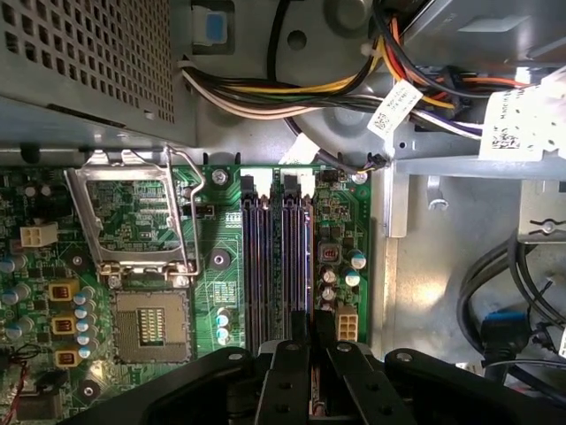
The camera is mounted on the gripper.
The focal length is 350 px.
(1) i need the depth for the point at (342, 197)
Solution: 18.3 cm.
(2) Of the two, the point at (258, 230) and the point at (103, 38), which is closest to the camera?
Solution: The point at (103, 38).
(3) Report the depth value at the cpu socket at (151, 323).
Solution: 18.9 cm.
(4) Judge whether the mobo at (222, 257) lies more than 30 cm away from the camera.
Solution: No.
